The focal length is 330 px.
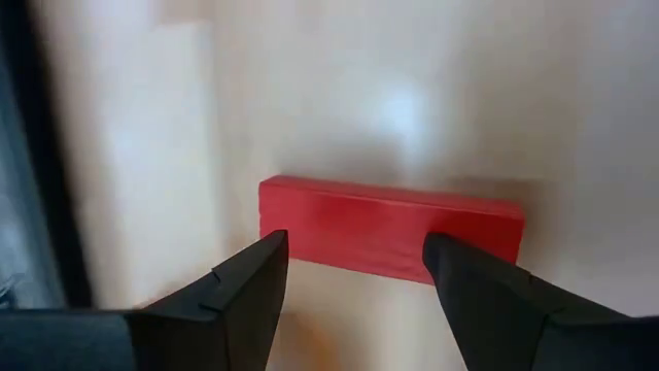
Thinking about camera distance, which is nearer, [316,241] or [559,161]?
[559,161]

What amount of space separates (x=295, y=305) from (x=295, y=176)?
0.165 ft

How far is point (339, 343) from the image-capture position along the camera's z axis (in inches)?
4.86

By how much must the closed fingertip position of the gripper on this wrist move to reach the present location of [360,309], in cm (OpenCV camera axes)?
(0.0, 2.3, 0.7)

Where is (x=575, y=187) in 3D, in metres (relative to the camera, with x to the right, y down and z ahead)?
(0.063, 0.000, 0.086)

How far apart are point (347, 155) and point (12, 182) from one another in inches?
5.89

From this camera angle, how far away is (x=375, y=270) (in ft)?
0.347

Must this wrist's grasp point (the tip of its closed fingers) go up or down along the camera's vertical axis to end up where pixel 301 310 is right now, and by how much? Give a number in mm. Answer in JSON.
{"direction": "down", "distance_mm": 26}

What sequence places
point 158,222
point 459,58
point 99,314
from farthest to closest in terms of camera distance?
1. point 158,222
2. point 459,58
3. point 99,314

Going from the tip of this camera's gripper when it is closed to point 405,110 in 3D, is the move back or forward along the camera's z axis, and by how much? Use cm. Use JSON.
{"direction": "back", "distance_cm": 1.8}

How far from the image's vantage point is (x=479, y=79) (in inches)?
3.30

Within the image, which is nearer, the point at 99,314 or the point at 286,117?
the point at 99,314

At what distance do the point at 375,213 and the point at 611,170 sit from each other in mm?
60

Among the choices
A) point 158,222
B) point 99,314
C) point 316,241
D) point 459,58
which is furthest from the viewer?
point 158,222

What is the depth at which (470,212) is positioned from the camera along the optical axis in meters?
0.090

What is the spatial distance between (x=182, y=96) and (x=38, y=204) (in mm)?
93

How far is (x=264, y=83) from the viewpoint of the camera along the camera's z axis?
9.9 cm

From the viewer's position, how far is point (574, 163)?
84 mm

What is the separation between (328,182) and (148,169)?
6.9cm

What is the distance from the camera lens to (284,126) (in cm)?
10.2

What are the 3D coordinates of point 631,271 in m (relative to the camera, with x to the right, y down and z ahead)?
(0.080, 0.022, 0.089)

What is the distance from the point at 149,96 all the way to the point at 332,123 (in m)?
0.064

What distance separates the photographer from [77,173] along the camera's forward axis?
0.133 meters

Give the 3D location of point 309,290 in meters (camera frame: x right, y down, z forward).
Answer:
(-0.008, 0.036, 0.120)

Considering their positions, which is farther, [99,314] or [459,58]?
[459,58]

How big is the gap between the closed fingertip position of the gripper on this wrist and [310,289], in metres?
0.027

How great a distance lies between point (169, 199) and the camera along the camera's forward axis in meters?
0.123
